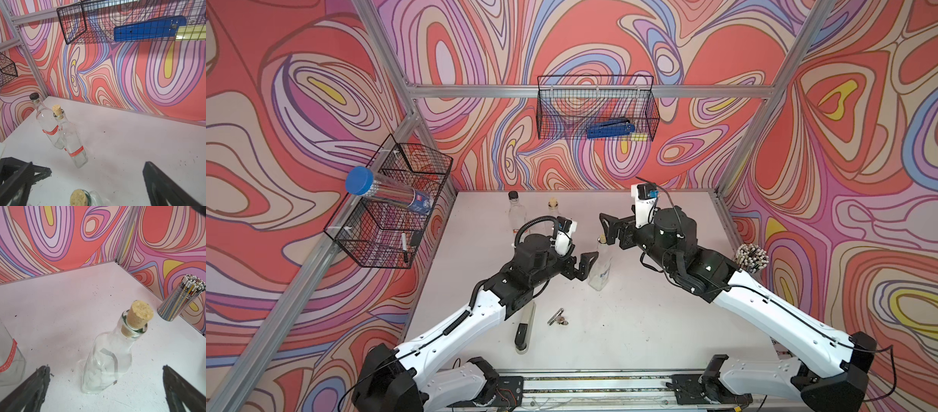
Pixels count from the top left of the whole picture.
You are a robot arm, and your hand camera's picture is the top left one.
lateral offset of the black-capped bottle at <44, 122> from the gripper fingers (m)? 0.171m to the left
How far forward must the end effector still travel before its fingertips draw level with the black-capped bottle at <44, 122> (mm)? Approximately 289mm
